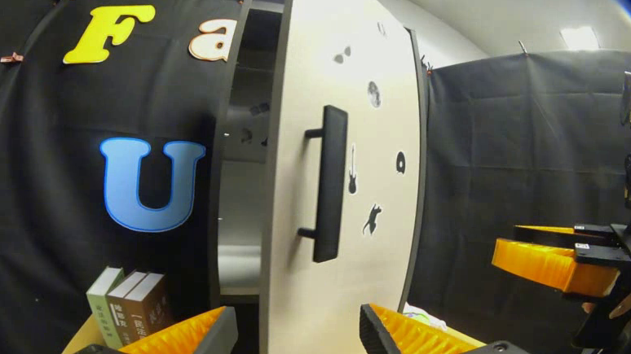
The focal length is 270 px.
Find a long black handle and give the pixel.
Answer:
(329, 183)

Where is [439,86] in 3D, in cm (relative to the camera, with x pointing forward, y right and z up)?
(129.6, 71.8, 59.0)

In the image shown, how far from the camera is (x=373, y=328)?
110 millimetres

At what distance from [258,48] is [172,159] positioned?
45.9 centimetres

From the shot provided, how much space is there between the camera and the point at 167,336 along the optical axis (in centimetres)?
8.5

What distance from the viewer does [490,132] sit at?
1.020m

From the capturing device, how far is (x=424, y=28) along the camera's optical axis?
161.6cm

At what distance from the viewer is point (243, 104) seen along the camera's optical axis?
0.682 m

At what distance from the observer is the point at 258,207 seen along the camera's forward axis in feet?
2.223

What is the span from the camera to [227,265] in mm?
467

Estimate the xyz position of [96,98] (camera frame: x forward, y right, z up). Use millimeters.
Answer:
(554, -659, 285)

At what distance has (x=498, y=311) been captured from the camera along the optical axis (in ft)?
2.563

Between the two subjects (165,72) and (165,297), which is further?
(165,72)

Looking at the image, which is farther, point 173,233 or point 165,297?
point 173,233

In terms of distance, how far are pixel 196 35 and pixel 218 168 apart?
29.44 inches

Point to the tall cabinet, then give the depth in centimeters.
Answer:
(245,134), 67.9 centimeters

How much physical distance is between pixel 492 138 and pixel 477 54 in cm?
184.5

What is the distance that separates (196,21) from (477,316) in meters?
1.825

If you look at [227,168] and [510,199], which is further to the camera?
[510,199]
